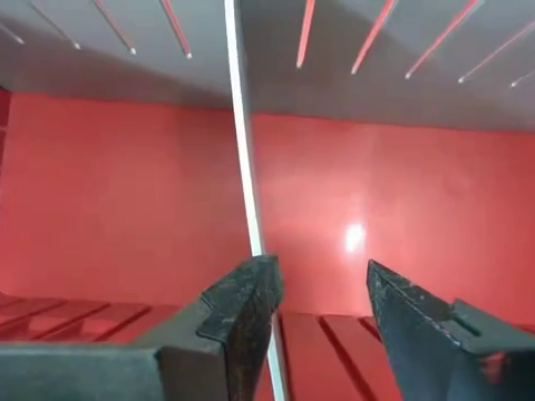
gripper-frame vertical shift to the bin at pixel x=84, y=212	0.03 metres down
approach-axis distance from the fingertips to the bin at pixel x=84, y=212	0.12 metres
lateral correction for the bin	left
